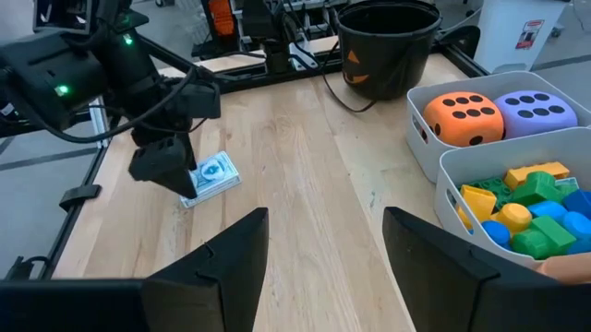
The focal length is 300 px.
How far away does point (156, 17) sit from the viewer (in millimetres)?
3690

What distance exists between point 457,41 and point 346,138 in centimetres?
39.1

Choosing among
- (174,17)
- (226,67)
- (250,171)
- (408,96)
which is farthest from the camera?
(174,17)

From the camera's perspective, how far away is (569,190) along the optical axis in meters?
0.33

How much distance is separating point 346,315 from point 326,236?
98 mm

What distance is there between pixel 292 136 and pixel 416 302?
456mm

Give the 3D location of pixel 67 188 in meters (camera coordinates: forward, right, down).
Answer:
(0.494, -0.384, 0.034)

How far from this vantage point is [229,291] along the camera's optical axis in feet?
0.21

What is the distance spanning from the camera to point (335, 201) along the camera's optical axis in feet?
1.37

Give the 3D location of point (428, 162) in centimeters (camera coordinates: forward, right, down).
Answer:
(40.9, 18.0, -0.7)

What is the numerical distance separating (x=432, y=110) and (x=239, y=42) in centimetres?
254.6

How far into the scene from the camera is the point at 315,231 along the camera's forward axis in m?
0.39

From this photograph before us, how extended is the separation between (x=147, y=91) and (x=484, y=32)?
7.032ft

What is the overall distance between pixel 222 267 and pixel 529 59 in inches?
96.12

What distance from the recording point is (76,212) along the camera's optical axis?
0.46 m

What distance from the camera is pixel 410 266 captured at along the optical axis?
0.09 metres

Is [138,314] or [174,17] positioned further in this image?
[174,17]

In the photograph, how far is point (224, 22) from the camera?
8.357 ft

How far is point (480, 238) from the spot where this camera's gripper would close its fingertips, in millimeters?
252

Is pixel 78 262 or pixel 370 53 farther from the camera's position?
pixel 370 53

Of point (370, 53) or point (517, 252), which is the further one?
point (370, 53)

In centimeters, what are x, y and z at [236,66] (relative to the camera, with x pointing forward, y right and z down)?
(72.6, -14.7, -24.7)

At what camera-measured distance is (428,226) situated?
8.6 centimetres

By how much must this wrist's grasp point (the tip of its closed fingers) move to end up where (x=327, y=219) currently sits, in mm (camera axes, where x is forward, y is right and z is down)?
(289, 30, 51)

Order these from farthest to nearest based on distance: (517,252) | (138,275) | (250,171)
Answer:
(250,171) > (138,275) > (517,252)

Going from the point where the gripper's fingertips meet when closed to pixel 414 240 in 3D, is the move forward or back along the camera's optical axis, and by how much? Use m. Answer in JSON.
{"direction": "back", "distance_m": 0.027}

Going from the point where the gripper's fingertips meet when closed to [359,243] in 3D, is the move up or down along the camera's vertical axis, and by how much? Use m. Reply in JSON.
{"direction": "down", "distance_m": 0.074}
